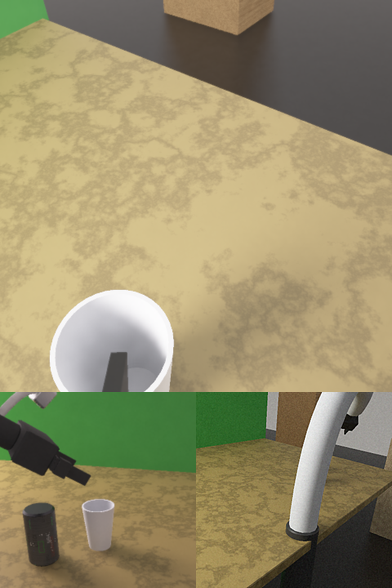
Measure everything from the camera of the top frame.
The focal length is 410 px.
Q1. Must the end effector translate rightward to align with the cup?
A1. no

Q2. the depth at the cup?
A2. roughly 29.1 centimetres

